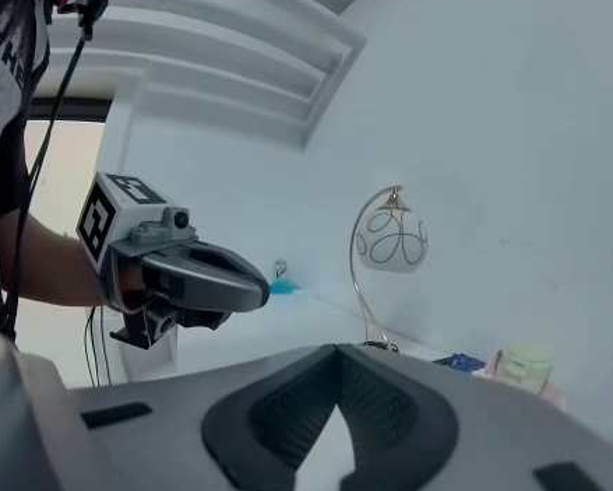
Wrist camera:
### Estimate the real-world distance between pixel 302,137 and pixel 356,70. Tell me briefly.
In the real scene, pixel 302,137 and pixel 356,70 are separated by 490 millimeters, point to point.

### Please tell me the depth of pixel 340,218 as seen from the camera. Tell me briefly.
Looking through the camera, pixel 340,218 is about 869 millimeters away.

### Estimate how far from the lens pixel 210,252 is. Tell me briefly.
In camera coordinates, pixel 210,252 has a depth of 187 millimeters.

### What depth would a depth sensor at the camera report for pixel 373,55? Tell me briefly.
The z-distance from the camera to pixel 373,55 is 698 millimeters.

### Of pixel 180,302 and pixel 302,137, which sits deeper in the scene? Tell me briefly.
Of pixel 180,302 and pixel 302,137, the one with the larger depth is pixel 302,137.

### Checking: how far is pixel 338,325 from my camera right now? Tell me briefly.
Pixel 338,325 has a depth from the camera of 690 millimeters.

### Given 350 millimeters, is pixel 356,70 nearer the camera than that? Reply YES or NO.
NO

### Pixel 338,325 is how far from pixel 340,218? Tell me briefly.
Measured in 3D, the distance from pixel 340,218 to pixel 338,325 is 427 millimeters.

